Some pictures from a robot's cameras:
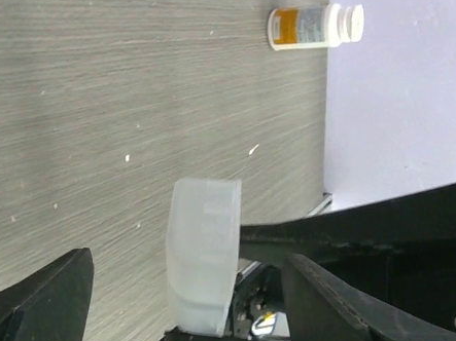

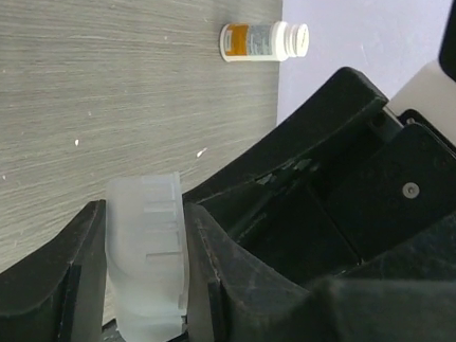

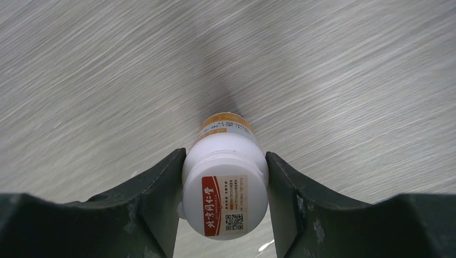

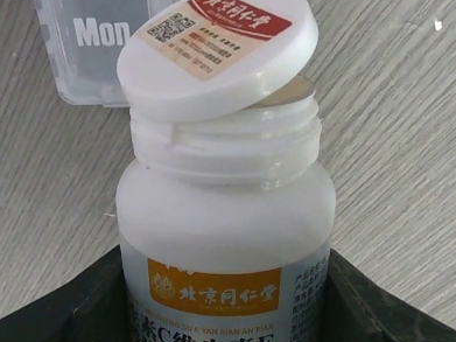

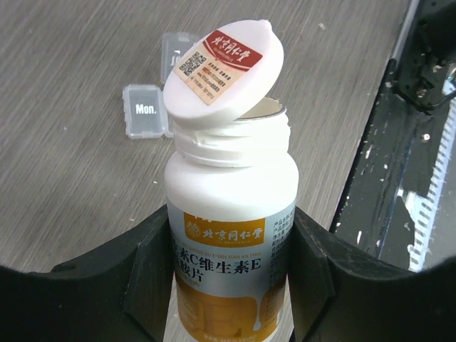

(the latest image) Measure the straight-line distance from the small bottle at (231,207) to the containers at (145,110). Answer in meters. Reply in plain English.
It comes to 0.165 m.
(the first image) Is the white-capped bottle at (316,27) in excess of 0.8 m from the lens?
no
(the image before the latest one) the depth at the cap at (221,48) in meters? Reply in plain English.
It's 0.090 m away.
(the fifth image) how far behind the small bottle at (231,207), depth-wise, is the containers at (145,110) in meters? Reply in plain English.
That's about 0.141 m.
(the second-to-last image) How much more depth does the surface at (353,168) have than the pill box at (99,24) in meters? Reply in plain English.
The gap is 0.058 m.
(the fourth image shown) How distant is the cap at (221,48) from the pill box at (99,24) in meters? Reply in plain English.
Close to 0.043 m.
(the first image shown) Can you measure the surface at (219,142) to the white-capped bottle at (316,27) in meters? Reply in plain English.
They're about 0.184 m apart.
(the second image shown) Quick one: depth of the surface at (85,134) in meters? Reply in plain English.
It's roughly 0.396 m from the lens.
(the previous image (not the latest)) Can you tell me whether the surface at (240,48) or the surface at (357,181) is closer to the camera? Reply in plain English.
The surface at (240,48) sits closer.
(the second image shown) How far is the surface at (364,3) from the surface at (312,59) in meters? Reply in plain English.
The distance is about 0.118 m.
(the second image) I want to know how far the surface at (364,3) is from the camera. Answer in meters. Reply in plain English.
Estimated at 0.791 m.
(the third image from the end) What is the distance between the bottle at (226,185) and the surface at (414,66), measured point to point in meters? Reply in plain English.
Around 0.198 m.
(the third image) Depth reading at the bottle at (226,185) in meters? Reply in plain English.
I'd estimate 0.107 m.
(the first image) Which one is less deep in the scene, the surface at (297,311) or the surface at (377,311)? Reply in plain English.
That would be the surface at (377,311).
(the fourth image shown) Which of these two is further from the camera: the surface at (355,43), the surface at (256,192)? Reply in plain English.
That would be the surface at (355,43).
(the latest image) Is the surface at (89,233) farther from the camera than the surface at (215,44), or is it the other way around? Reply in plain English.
The surface at (89,233) is more distant.
